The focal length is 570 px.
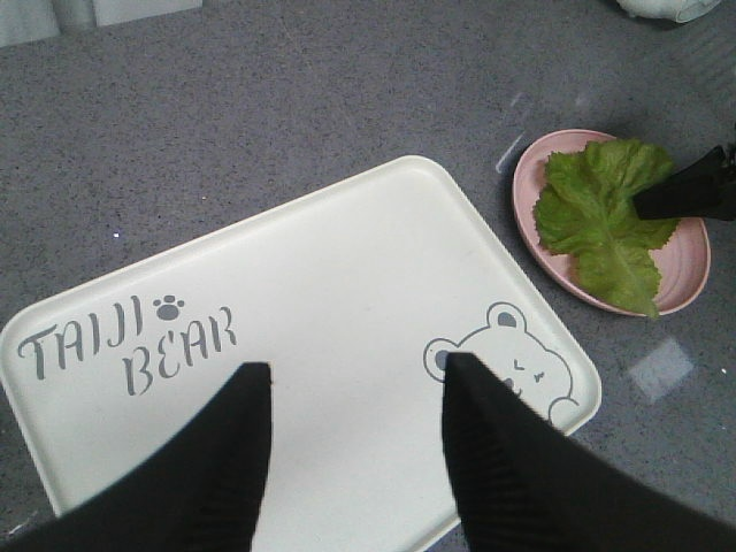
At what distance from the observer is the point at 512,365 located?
1.503 ft

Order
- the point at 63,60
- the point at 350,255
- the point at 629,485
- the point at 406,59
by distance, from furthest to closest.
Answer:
the point at 406,59, the point at 63,60, the point at 350,255, the point at 629,485

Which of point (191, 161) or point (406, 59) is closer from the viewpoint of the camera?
point (191, 161)

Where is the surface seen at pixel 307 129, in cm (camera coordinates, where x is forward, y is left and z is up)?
(52.9, 4.3, 11.4)

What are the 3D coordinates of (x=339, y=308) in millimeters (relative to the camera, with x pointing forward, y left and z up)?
(445, 11, -44)

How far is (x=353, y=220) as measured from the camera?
1.588 feet

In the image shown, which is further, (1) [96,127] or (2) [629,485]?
(1) [96,127]

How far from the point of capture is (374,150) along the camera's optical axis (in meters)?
0.535

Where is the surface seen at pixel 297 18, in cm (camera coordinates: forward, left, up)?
(59.8, 6.0, 24.3)

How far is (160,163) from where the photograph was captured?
474 mm

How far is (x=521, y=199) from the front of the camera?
1.736 ft

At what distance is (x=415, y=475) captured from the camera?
0.399 meters

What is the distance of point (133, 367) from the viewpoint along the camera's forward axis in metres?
0.389

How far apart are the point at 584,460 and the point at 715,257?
1.965 feet

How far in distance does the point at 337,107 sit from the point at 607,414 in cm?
35.9

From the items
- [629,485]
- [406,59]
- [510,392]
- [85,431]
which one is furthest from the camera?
[406,59]

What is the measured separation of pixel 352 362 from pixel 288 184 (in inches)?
6.51

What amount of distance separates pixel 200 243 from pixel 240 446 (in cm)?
36.2

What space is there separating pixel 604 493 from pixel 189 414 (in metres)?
0.353

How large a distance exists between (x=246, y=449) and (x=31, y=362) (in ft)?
1.119

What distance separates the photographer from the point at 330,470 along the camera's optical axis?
1.269 feet

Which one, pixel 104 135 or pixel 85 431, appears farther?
pixel 104 135

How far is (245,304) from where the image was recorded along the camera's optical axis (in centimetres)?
42.8
